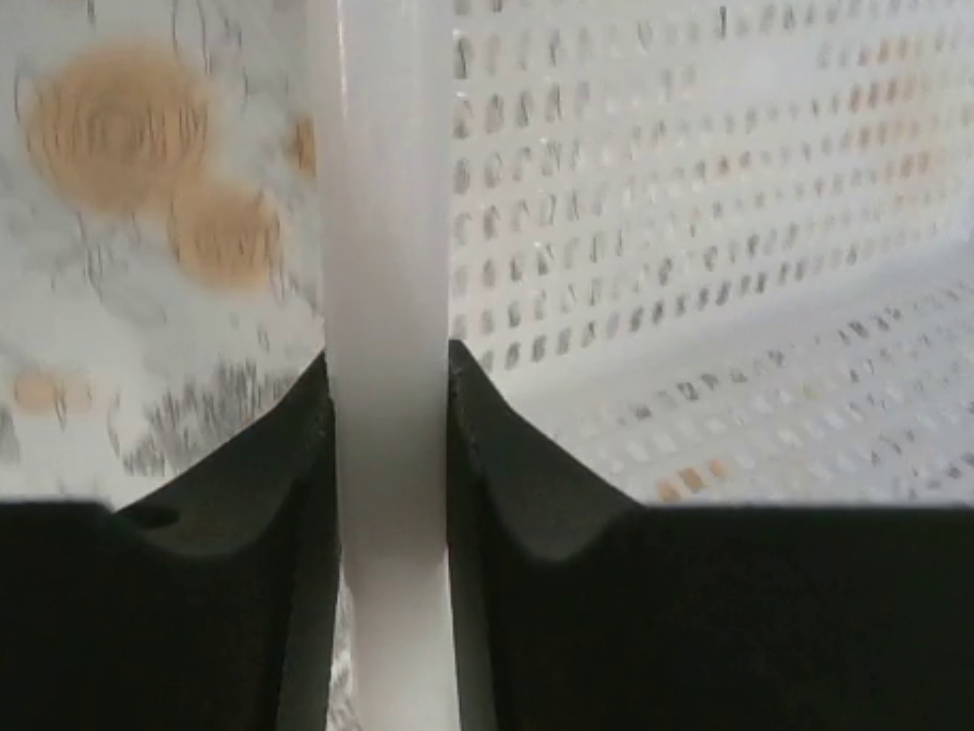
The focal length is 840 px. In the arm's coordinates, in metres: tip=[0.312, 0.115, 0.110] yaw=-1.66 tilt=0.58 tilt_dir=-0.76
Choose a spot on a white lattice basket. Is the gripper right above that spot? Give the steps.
White lattice basket: pixel (727, 7)
Where the gripper would land: (266, 181)
Error right in the image: about 0.145 m
Error up in the image: about 0.039 m
Image right, in the arm's axes = (cos(yaw), sin(yaw)) = (cos(-1.66), sin(-1.66)) = (-0.089, -0.996)
Image up, in the arm's axes = (-sin(yaw), cos(yaw)) = (0.996, -0.089)
Move = error right * image right + error up * image up = 0.145 * (-0.089, -0.996) + 0.039 * (0.996, -0.089) = (0.026, -0.148) m
Goal = tip + move = (0.312, 0.115) + (0.026, -0.148) = (0.338, -0.033) m
Length of the move = sqrt(0.026^2 + (-0.148)^2) = 0.150 m
Lined up (within 0.02 m)? 0.150 >= 0.02, so no
